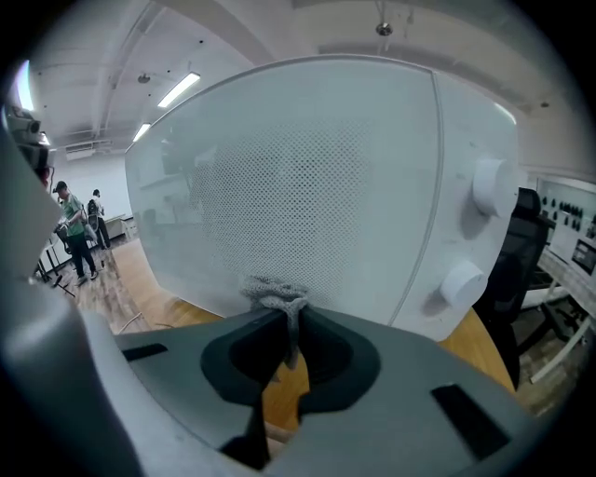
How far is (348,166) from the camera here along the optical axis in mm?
87

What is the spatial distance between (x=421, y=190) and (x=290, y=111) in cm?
9.5

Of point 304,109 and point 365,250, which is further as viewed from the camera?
point 365,250

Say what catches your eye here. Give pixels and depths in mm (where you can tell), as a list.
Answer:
- dotted door (307, 187): 97 mm
- small grey cloth (275, 293)

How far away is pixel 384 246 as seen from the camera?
0.085m

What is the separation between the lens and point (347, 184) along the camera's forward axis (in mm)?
92

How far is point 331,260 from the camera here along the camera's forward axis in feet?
0.351

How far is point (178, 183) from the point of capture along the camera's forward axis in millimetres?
114

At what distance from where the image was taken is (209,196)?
0.110m

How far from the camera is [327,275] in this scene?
111 millimetres

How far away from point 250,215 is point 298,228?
3.9cm

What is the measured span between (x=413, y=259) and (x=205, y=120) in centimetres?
21.0

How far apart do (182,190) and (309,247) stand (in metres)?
0.137

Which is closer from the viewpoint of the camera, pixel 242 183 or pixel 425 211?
pixel 425 211

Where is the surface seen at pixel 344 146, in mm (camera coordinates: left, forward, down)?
(-32, 84, -62)

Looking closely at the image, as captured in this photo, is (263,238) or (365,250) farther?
(263,238)

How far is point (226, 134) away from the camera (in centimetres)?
9.5

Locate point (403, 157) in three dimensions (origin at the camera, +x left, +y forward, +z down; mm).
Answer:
(-61, 63, -46)
